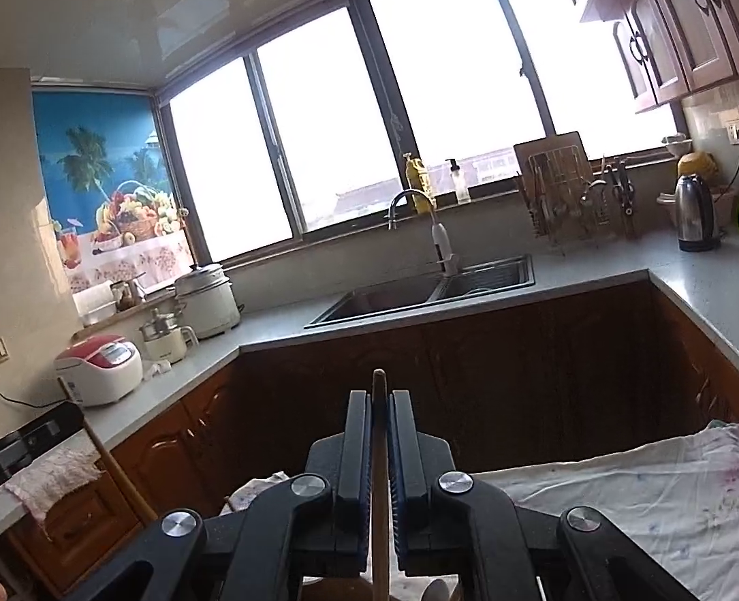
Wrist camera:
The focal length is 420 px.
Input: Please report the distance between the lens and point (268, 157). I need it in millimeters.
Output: 2088 mm
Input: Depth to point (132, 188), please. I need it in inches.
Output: 76.2 in
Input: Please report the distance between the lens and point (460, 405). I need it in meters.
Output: 1.325 m
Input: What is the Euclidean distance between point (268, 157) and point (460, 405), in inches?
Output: 62.1 in
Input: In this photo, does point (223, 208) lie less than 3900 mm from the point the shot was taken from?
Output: yes
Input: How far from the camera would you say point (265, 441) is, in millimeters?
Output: 1574 mm
